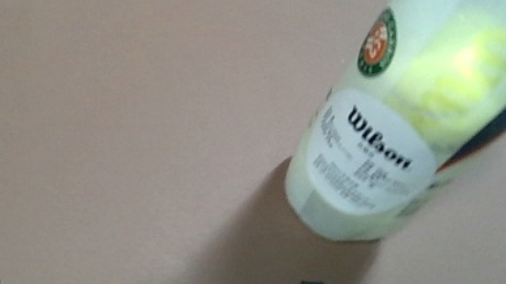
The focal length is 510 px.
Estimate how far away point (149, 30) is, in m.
0.368
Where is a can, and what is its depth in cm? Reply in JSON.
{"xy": [439, 102], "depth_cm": 20.0}
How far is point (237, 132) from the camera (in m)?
0.325
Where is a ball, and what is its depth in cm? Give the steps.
Pixel: (462, 68)
Opposite edges: (426, 46), (498, 113)
Size in the image = sqrt((498 - 426)^2 + (113 - 46)^2) = 98 px
True size ≈ 3.8 cm
Distance from the camera = focal length * true size / size in the image = 510 * 3.8 / 98 = 19.8 cm
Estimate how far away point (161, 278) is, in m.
0.253
